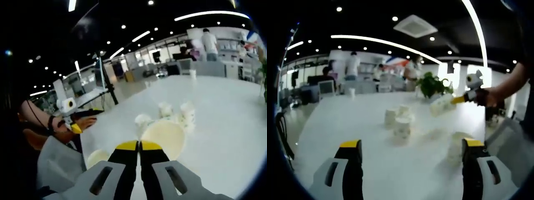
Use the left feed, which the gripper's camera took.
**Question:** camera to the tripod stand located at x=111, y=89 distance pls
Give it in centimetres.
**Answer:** 79.5 centimetres

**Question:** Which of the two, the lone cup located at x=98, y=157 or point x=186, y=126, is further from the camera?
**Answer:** point x=186, y=126

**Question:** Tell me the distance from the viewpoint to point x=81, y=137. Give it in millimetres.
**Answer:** 415 millimetres

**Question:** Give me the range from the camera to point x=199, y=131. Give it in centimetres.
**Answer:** 24.3 centimetres

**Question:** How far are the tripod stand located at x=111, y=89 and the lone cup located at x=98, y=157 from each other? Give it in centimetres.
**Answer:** 67.9 centimetres

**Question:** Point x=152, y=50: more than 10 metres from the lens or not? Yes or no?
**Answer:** no

